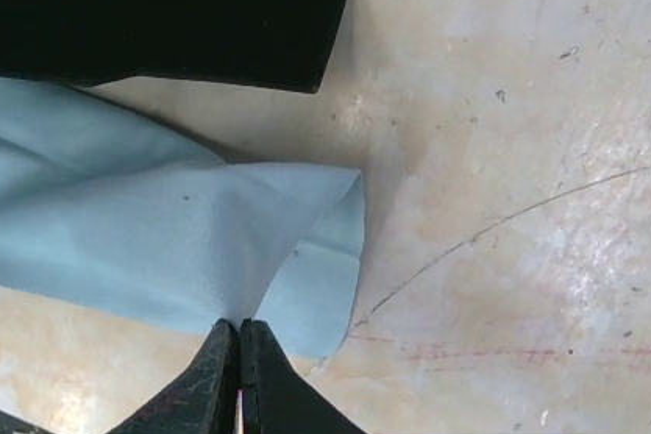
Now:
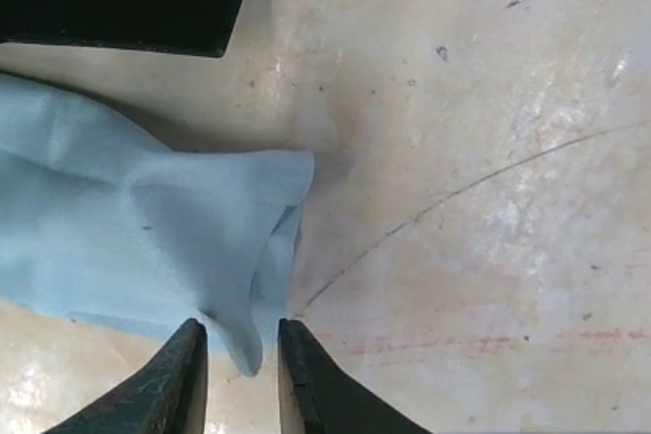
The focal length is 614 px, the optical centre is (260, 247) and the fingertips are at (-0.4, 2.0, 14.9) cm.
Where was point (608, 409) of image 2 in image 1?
[646, 422]
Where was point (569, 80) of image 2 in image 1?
[613, 122]
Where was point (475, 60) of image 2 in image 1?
[530, 102]
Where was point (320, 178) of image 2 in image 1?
[388, 200]
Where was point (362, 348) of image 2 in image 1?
[419, 355]
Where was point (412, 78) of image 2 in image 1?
[474, 116]
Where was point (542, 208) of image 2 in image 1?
[587, 233]
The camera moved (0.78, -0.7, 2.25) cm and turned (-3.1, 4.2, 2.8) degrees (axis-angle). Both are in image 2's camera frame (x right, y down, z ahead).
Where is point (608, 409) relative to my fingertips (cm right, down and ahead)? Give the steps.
Same point in image 1: (646, 422)
Lens distortion: small
Without the rotation = (646, 422) rotated by (3.1, -4.2, -2.8) degrees = (588, 363)
Disparity in y = 363 - 409 = -46 px
Pixels from centre = 363 - 247 = 116 px
Depth = (focal length * move down - pixels from centre * move ahead) / disparity = (614 * (-0.7) - 116 * 2.25) / (-46) = (-429.8 - 261) / (-46) = -690.8 / (-46) = 15.0 cm
Right of the camera = (x - centre x) * depth / focal length = (608 - 260) * 15.0 / 614 = 8.5 cm
Down from the camera = (y - centre y) * depth / focal length = (409 - 247) * 15.0 / 614 = 4.0 cm
From the fingertips = (right, down, depth) - fingertips = (8.5, 4.0, 15.0) - (-0.4, 2.0, 14.9) = (8.9, 2.0, 0.1) cm
Would the fingertips close on that exact spot? no
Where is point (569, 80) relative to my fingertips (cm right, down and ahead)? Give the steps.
Same point in image 1: (613, 122)
Lens distortion: small, but the parallax is too slight for a reliable depth
Estimated depth ~ 13.0 cm
Right of the camera = (x - centre x) * depth / focal length = (569 - 260) * 13.0 / 614 = 6.5 cm
Down from the camera = (y - centre y) * depth / focal length = (80 - 247) * 13.0 / 614 = -3.5 cm
From the fingertips = (right, down, depth) - fingertips = (6.5, -3.5, 13.0) - (-0.4, 2.0, 14.9) = (6.9, -5.5, -1.9) cm
Would the fingertips close on that exact spot? no
